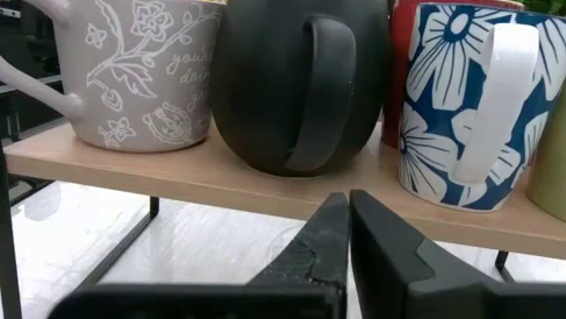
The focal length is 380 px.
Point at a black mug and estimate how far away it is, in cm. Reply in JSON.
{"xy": [300, 64], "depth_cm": 17.2}
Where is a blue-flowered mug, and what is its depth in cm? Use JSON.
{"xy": [492, 54], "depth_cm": 15.3}
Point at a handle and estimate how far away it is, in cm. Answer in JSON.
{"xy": [334, 40], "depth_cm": 15.2}
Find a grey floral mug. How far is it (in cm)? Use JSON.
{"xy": [135, 36], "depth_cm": 18.7}
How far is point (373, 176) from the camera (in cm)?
23.5
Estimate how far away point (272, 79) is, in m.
0.176
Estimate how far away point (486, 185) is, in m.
0.195
